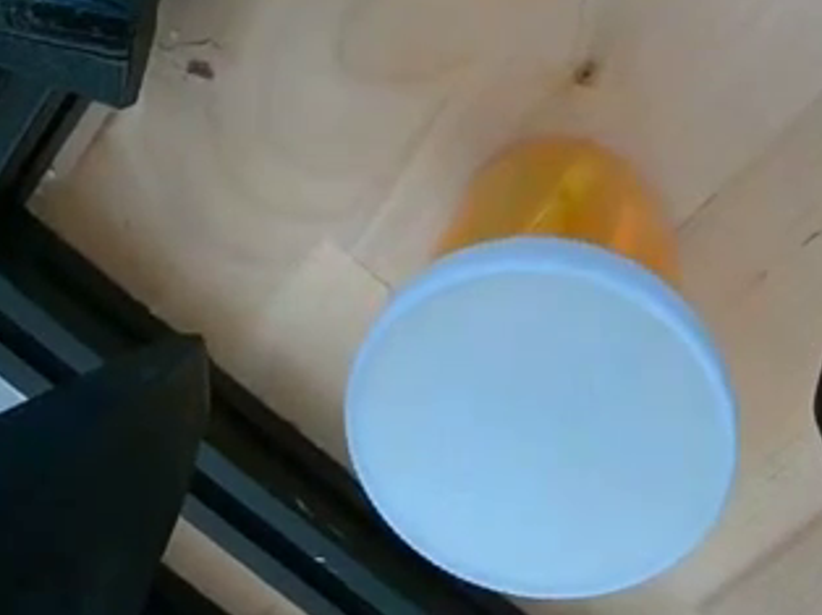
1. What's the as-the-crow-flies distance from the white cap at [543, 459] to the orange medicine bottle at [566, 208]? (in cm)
5.2cm
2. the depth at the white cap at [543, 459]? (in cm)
9.6cm
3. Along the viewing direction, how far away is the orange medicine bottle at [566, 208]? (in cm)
13.8cm
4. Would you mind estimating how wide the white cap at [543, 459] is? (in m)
0.044m
